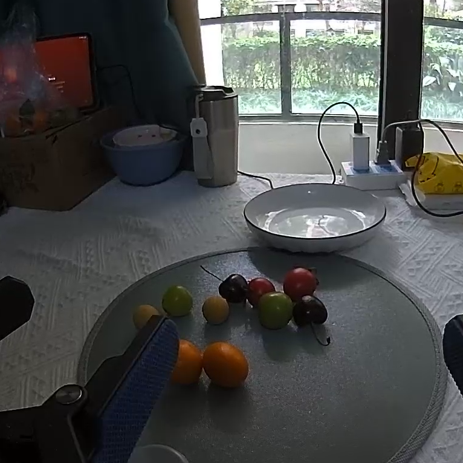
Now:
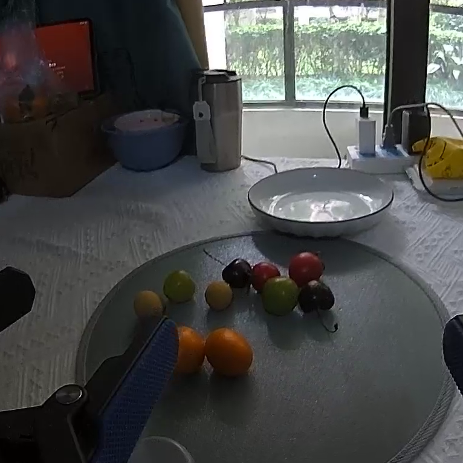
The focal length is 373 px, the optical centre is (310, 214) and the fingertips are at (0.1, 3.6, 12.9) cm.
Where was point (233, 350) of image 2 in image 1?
[230, 363]
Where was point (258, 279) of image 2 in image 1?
[254, 294]
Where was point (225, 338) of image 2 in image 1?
[222, 351]
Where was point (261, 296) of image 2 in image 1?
[257, 311]
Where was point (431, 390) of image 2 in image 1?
[421, 401]
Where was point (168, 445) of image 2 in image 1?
[167, 452]
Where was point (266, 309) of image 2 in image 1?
[261, 323]
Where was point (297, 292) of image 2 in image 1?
[291, 306]
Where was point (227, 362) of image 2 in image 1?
[224, 374]
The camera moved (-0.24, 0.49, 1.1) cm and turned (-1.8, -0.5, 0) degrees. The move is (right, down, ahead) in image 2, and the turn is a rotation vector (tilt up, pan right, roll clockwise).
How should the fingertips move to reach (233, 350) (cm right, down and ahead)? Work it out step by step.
Same point in image 1: (230, 363)
Lens distortion: too large to triangulate
Estimated depth: about 23.8 cm
Right of the camera: about -5.2 cm
Down from the camera: about 9.3 cm
Offset = (right, down, depth) - fingertips = (-5.2, 9.3, 23.8) - (0.1, 3.6, 12.9) = (-5.3, 5.7, 10.9) cm
Would closing now pinch that exact spot? no
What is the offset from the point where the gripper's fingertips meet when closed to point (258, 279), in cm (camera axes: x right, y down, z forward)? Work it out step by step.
Same point in image 1: (254, 294)
Lens distortion: small
Without the rotation = (254, 294) rotated by (1.8, 0.5, 0) degrees = (258, 282)
Disparity in y = 282 - 279 = 3 px, too small to triangulate
Estimated depth: about 32.0 cm
Right of the camera: about -4.6 cm
Down from the camera: about 5.7 cm
Offset = (right, down, depth) - fingertips = (-4.6, 5.7, 32.0) - (0.1, 3.6, 12.9) = (-4.7, 2.1, 19.1) cm
Would closing now pinch that exact spot? no
